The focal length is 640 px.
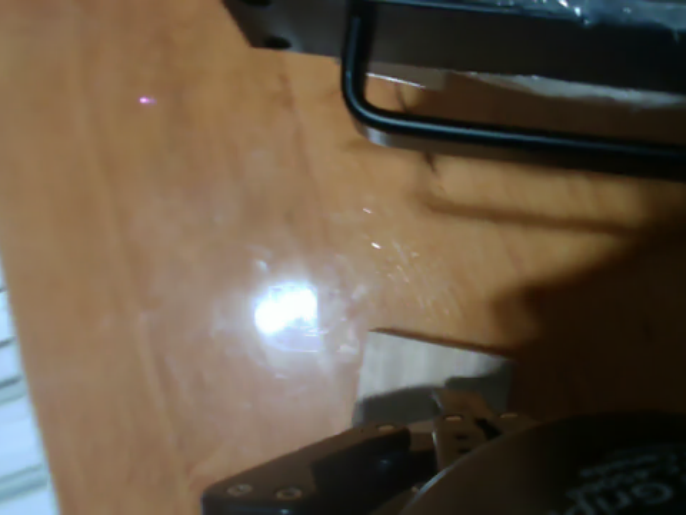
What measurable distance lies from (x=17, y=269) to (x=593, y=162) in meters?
0.287

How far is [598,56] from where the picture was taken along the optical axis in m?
0.164

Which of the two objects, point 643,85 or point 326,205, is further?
point 326,205

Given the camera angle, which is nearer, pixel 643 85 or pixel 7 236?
pixel 643 85

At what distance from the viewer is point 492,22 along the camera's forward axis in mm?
154

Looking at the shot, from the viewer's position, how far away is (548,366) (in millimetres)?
307

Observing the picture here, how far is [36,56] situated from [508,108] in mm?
247

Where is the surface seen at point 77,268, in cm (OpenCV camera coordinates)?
(-13.4, 0.5, 33.0)

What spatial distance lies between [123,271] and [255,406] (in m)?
0.095

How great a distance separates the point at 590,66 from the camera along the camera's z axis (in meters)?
0.171

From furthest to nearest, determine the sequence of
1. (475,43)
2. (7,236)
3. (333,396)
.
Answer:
(7,236) → (333,396) → (475,43)

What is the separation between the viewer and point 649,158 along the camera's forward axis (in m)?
0.154

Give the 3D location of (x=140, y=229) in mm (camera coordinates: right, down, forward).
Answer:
(-103, -14, 329)

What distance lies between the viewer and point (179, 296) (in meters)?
0.324

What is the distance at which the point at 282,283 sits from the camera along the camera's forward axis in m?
0.321

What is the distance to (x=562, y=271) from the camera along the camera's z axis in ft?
1.023

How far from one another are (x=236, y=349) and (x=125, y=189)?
0.330 feet

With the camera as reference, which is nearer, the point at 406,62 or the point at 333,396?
the point at 406,62

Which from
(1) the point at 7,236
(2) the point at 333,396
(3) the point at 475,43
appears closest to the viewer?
(3) the point at 475,43

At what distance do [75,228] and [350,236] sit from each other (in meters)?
0.141

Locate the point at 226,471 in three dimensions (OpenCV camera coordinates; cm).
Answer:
(-5.6, 10.3, 31.3)

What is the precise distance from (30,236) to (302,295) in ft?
0.470

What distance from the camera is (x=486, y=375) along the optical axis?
9.92 inches
